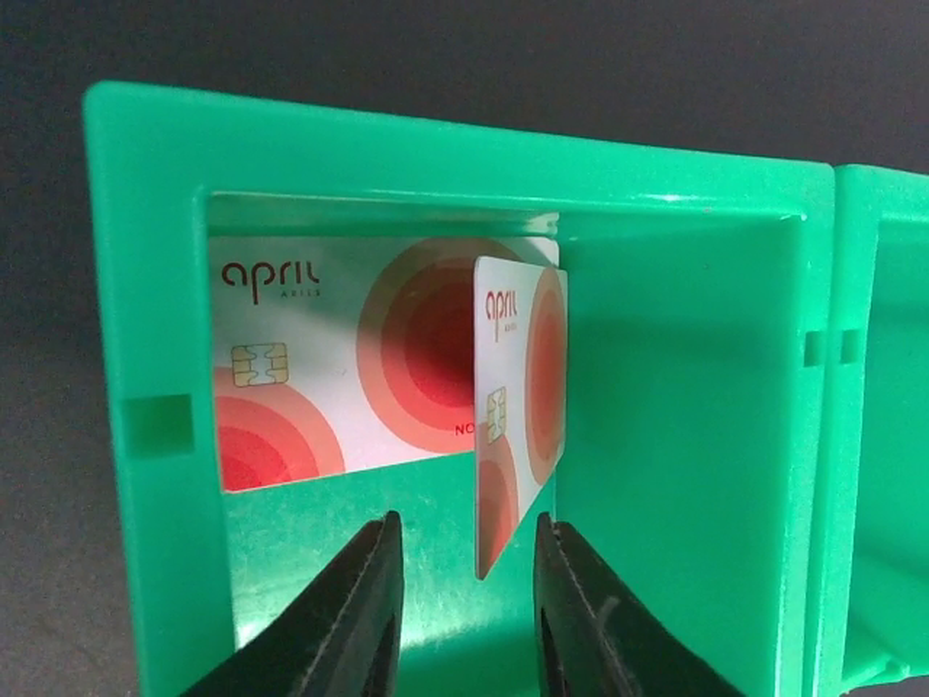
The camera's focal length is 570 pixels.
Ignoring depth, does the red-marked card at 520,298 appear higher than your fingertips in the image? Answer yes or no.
yes
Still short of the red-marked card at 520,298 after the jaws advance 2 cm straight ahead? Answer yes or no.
yes
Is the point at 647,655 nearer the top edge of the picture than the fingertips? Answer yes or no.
no
